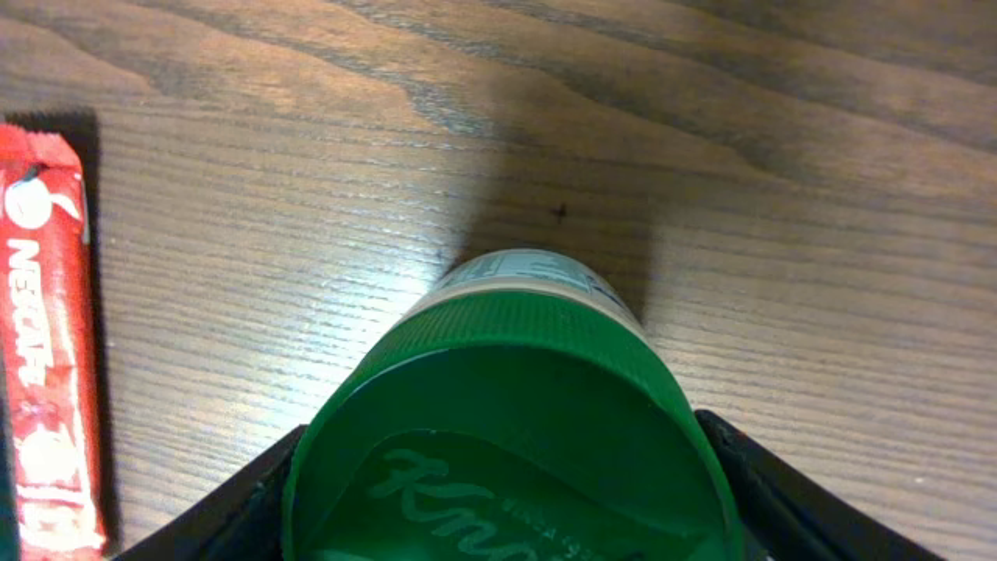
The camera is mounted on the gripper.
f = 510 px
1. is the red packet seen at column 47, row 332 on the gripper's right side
No.
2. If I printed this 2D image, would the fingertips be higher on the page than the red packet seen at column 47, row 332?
No.
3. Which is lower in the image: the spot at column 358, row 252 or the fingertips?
The fingertips.
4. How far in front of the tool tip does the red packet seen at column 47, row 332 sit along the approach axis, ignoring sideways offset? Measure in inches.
2.5 in.
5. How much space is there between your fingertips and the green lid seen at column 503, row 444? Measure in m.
0.029 m.
